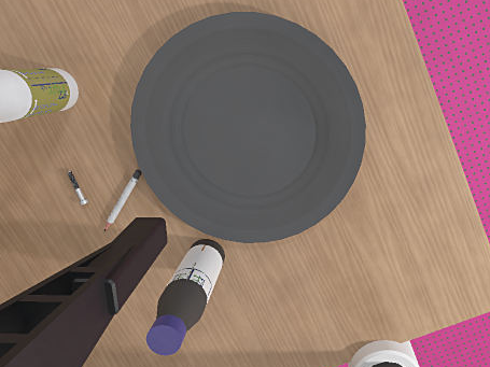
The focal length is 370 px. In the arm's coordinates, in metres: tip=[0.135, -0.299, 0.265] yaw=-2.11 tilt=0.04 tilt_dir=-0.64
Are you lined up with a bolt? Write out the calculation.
Bolt: pixel (77, 188)
Where the gripper would land: (313, 110)
Gap right in the image ≈ -0.271 m
Gap up in the image ≈ -0.091 m
Image right, in the arm's axes = (cos(yaw), sin(yaw)) = (cos(-2.11), sin(-2.11)) = (-0.513, -0.858)
Image up, in the arm's axes = (-sin(yaw), cos(yaw)) = (0.858, -0.513)
Move = gap right × image right + gap up × image up = -0.271 × (-0.513, -0.858) + (-0.091) × (0.858, -0.513) = (0.061, 0.279) m
Target = tip + move = (0.135, -0.299) + (0.061, 0.279) = (0.196, -0.020) m
Length of the move = √(0.061² + 0.279²) = 0.286 m
Lined up (within 0.02 m)? 0.286 ≥ 0.02, so no
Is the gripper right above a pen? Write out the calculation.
Pen: pixel (123, 198)
Where the gripper would land: (313, 110)
Gap right in the image ≈ -0.218 m
Gap up in the image ≈ -0.103 m
Image right, in the arm's axes = (cos(yaw), sin(yaw)) = (cos(-2.11), sin(-2.11)) = (-0.513, -0.858)
Image up, in the arm's axes = (-sin(yaw), cos(yaw)) = (0.858, -0.513)
Move = gap right × image right + gap up × image up = -0.218 × (-0.513, -0.858) + (-0.103) × (0.858, -0.513) = (0.023, 0.240) m
Target = tip + move = (0.135, -0.299) + (0.023, 0.240) = (0.158, -0.059) m
Length of the move = √(0.023² + 0.240²) = 0.241 m
Lined up (within 0.02 m)? 0.241 ≥ 0.02, so no
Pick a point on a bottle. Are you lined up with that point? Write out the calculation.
Bottle: pixel (185, 296)
Where the gripper would land: (313, 110)
Gap right in the image ≈ -0.119 m
Gap up in the image ≈ -0.161 m
Image right, in the arm's axes = (cos(yaw), sin(yaw)) = (cos(-2.11), sin(-2.11)) = (-0.513, -0.858)
Image up, in the arm's axes = (-sin(yaw), cos(yaw)) = (0.858, -0.513)
Move = gap right × image right + gap up × image up = -0.119 × (-0.513, -0.858) + (-0.161) × (0.858, -0.513) = (-0.077, 0.185) m
Target = tip + move = (0.135, -0.299) + (-0.077, 0.185) = (0.058, -0.114) m
Length of the move = √((-0.077)² + 0.185²) = 0.200 m
Lined up (within 0.02 m)? 0.200 ≥ 0.02, so no
